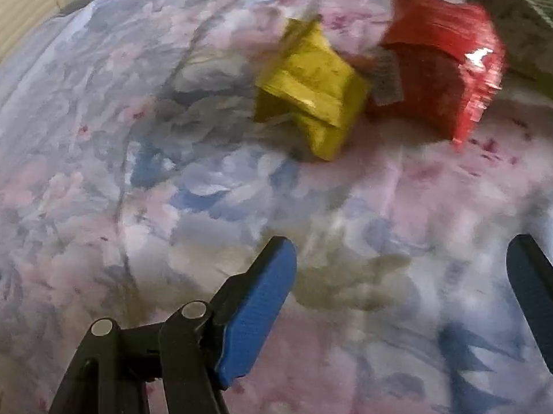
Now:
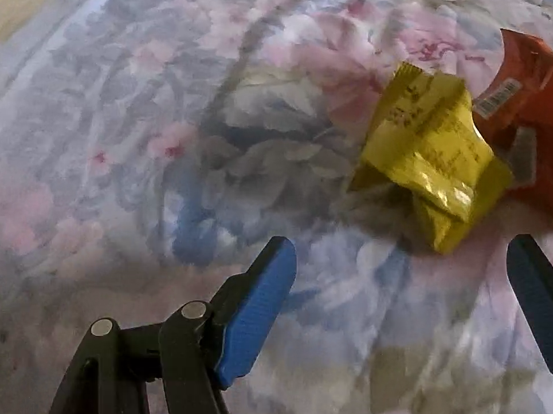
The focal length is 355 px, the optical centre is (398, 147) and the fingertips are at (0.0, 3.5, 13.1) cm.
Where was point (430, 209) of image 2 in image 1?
[304, 117]
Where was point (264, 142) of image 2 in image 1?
[202, 99]
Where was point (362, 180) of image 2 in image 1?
[263, 108]
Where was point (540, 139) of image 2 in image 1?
[400, 59]
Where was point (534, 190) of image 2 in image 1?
[406, 105]
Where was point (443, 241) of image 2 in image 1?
[321, 146]
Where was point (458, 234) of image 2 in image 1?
[334, 140]
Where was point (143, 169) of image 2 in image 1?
[115, 131]
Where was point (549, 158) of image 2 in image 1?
[412, 76]
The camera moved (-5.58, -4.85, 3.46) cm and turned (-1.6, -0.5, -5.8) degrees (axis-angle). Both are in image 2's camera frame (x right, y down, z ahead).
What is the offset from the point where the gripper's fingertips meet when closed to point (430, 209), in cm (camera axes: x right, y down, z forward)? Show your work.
Same point in image 1: (304, 117)
Lens distortion: small
Without the rotation = (304, 117) rotated by (1.6, 0.5, 5.8) degrees = (311, 98)
Parallax in x = 311 − 430 = -119 px
Pixels from centre = 311 − 398 = -87 px
Depth = (focal length × move right − pixels from centre × move ahead) / parallax = (355 × (-5.58) − (-87) × 3.46) / (-119) = (-1980.9 − (-301.02)) / (-119) = -1679.88 / (-119) = 14.1 cm
Right of the camera = (x − centre x) × depth / focal length = (430 − 398) × 14.1 / 355 = 1.3 cm
Down from the camera = (y − centre y) × depth / focal length = (209 − 147) × 14.1 / 355 = 2.5 cm
Offset = (right, down, depth) − fingertips = (1.3, 2.5, 14.1) − (0.0, 3.5, 13.1) = (1.3, -1.0, 1.0) cm
Between the fingers? maybe
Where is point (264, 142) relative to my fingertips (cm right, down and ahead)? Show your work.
Same point in image 1: (202, 99)
Lens distortion: too large to triangulate
Depth by eye ≈ 17.6 cm
Right of the camera ≈ -7.0 cm
Down from the camera ≈ -0.3 cm
Offset = (right, down, depth) − fingertips = (-7.0, -0.3, 17.6) − (0.0, 3.5, 13.1) = (-7.0, -3.8, 4.5) cm
Between the fingers? no
